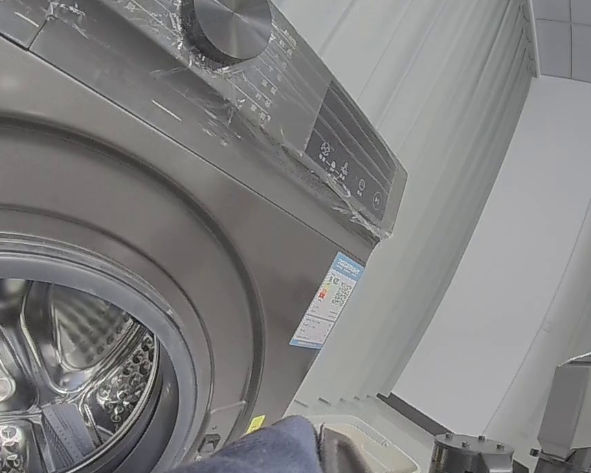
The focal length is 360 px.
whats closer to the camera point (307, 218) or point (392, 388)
That would be point (307, 218).

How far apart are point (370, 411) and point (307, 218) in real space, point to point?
Roughly 86.2 inches.

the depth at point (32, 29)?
Around 5.3 inches.

